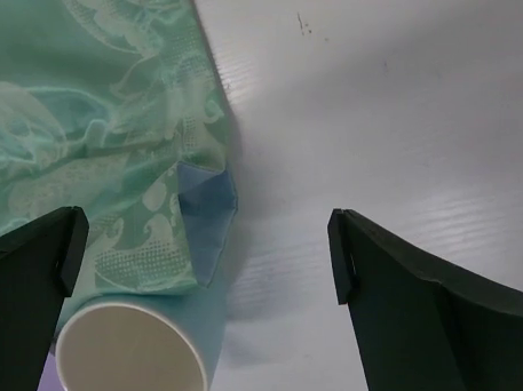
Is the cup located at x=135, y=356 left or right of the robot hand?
left
